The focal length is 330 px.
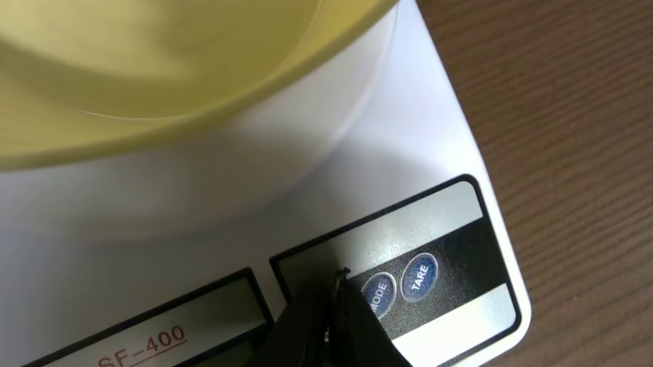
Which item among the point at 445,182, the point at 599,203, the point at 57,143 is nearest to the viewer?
the point at 57,143

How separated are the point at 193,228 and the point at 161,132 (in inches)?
1.04

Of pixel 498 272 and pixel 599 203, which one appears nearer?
pixel 498 272

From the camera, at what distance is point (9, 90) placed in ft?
0.292

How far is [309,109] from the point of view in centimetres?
9.0

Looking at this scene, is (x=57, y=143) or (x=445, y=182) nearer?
(x=57, y=143)

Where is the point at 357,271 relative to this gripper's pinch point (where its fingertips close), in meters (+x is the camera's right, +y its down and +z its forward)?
(0.009, -0.008, 0.002)

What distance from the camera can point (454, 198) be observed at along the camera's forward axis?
4.03 inches

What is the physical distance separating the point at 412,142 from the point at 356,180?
21mm

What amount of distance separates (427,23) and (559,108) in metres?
0.065

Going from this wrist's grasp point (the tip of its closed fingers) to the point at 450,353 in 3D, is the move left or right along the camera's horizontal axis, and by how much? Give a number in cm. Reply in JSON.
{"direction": "right", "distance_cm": 3.9}

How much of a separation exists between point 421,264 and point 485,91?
76 millimetres

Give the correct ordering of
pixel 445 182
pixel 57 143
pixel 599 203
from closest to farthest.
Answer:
pixel 57 143
pixel 445 182
pixel 599 203

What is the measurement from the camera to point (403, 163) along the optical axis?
9.9 cm

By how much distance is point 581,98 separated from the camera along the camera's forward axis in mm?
137

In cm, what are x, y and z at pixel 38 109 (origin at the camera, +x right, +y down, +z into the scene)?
(-7.9, -2.0, 8.9)

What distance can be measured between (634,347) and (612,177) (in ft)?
0.222

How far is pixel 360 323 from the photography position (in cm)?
6.8

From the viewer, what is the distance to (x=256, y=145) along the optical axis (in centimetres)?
8.7

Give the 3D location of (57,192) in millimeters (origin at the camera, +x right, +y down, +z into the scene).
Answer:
(-66, 2, 80)

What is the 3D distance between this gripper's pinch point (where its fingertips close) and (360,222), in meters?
0.025

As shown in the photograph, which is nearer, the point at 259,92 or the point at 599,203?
the point at 259,92

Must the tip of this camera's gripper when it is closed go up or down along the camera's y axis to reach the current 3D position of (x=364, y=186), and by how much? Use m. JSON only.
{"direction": "up", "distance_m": 0.033}

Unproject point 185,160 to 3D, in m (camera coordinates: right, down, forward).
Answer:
(-0.037, -0.006, 0.084)

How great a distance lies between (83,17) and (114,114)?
1.20 inches

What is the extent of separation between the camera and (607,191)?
13.5cm

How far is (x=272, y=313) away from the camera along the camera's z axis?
9.3 centimetres
